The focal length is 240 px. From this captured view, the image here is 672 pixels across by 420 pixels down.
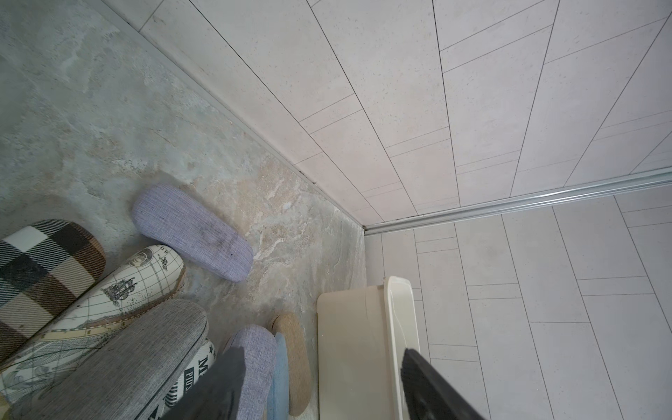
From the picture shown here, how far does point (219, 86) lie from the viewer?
384 mm

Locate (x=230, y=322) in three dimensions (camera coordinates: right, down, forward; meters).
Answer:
(-0.136, 0.136, 0.333)

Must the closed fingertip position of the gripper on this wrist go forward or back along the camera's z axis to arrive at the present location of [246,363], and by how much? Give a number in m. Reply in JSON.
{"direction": "forward", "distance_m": 0.146}

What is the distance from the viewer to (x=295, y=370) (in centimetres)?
38.6

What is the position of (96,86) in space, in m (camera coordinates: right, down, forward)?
(-0.241, -0.133, 0.246)

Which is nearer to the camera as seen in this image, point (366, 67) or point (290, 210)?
point (366, 67)

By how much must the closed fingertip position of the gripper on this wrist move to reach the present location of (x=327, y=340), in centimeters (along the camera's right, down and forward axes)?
(0.2, 17.6, 37.8)

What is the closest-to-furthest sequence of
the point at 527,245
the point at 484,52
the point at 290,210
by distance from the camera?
the point at 484,52 → the point at 290,210 → the point at 527,245

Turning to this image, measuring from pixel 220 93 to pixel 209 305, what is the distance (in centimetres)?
31.5

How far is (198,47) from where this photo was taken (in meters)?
0.33

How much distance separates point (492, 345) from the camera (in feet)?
2.10

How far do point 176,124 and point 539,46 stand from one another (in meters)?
0.51

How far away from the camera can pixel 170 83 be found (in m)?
0.32

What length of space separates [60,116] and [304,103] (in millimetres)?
305

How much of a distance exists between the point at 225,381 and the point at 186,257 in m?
0.24

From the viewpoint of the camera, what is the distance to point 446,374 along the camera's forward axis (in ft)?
2.21

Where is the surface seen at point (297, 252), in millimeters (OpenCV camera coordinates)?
(-61, 64, 492)

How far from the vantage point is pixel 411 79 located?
37.7 cm

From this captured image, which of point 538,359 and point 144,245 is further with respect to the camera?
point 538,359

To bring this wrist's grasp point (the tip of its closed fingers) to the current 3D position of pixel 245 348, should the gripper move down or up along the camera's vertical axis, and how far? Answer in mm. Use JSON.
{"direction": "down", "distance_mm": 75}

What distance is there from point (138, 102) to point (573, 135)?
758 mm

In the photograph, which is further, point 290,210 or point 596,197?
point 596,197

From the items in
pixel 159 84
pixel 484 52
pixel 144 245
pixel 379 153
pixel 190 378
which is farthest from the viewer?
pixel 379 153

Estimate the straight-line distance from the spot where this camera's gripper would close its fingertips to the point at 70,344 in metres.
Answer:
0.21

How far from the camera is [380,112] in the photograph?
436 millimetres

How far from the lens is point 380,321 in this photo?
0.43 metres

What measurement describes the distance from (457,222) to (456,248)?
3.34 inches
